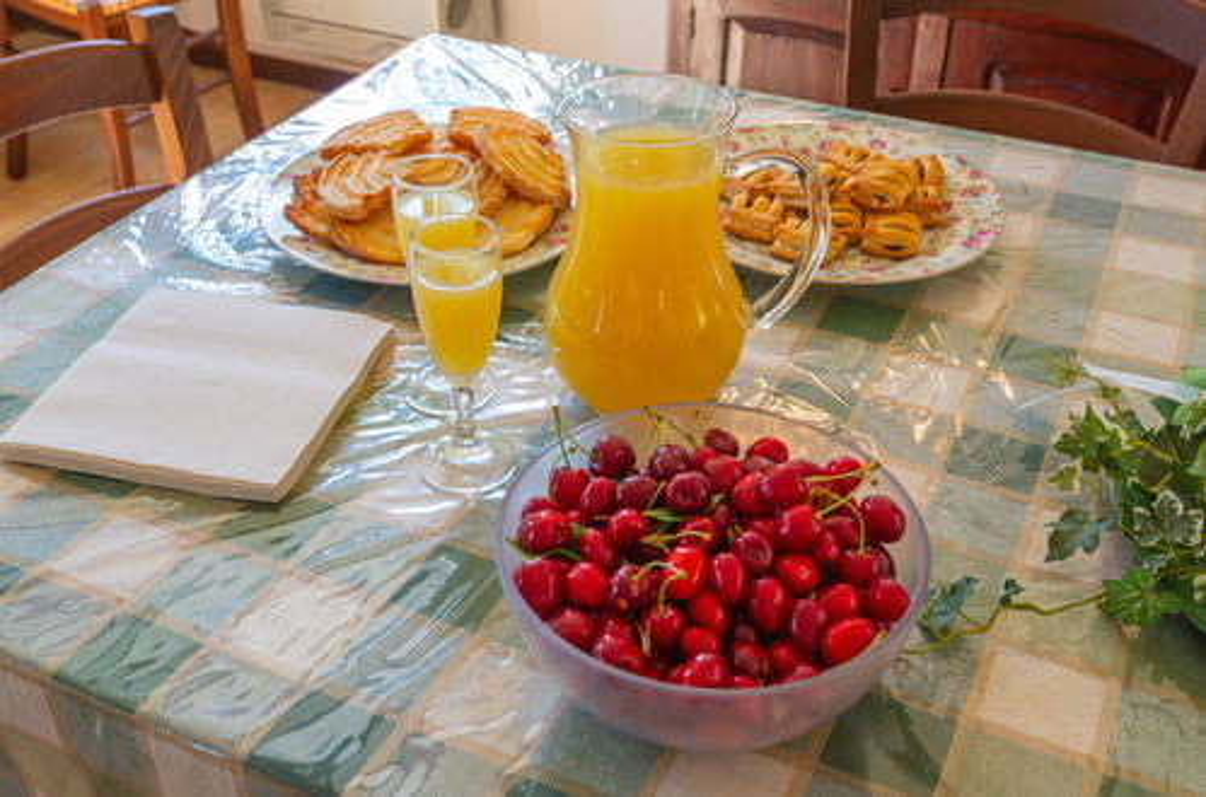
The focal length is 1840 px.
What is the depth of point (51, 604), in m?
1.127
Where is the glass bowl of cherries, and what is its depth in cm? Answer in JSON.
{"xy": [711, 573], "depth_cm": 102.1}
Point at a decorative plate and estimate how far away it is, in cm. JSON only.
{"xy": [363, 266], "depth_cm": 139.2}
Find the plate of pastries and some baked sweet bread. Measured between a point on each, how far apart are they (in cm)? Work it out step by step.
Plate of pastries: at (361, 192), depth ≈ 142.1 cm
Baked sweet bread: at (380, 136), depth ≈ 151.0 cm
Gap in the image plane ≈ 5.6 cm
Depth gap = 151.0 - 142.1 = 8.9 cm
Straight-line distance = √(gap in the image plane² + depth gap²) = √(5.6² + 8.9²) = 10.5 cm
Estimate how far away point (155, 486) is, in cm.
121.1
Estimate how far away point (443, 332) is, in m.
1.205
